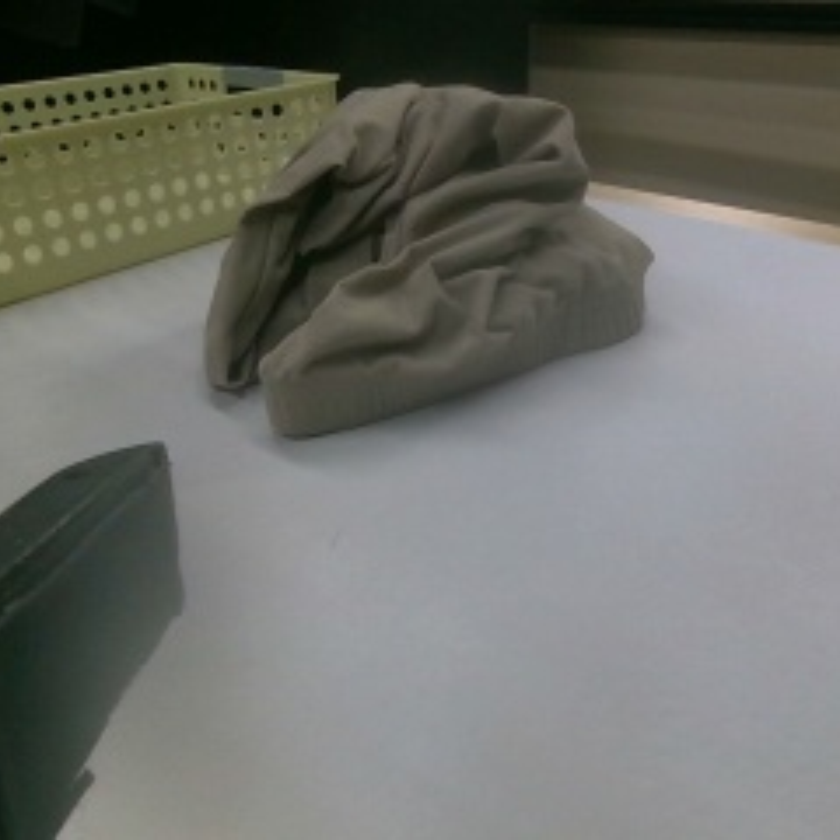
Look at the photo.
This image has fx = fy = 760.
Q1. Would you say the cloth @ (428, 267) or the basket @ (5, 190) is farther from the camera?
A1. The basket.

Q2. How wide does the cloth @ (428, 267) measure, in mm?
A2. 154 millimeters.

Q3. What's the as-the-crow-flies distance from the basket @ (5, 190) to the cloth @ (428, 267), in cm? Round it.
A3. 24 centimeters.

